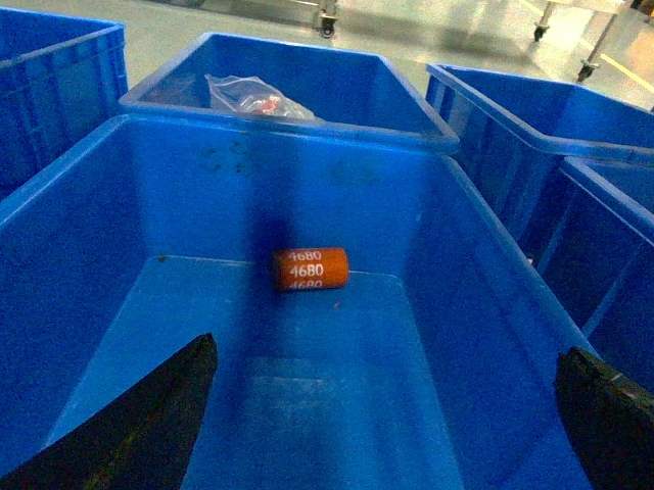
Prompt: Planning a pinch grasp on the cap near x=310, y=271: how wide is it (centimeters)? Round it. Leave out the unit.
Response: 4

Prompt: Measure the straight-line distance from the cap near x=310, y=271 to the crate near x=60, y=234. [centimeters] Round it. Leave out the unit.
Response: 23

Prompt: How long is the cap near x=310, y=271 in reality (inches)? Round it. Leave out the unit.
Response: 3

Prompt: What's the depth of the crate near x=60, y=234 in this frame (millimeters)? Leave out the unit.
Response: 283

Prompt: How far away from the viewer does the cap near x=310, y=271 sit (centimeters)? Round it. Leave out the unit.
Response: 44

